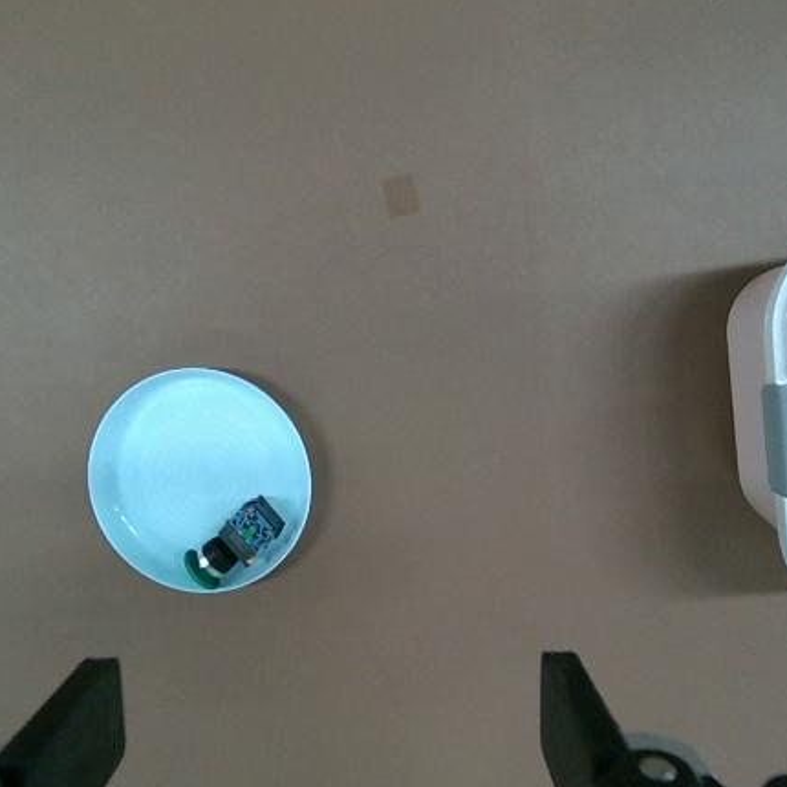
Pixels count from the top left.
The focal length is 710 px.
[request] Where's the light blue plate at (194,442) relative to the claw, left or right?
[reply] left
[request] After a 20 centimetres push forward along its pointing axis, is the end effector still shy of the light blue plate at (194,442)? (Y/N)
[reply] Y
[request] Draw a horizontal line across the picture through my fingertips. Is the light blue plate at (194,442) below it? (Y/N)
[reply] N
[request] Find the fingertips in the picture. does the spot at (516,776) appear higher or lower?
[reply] lower
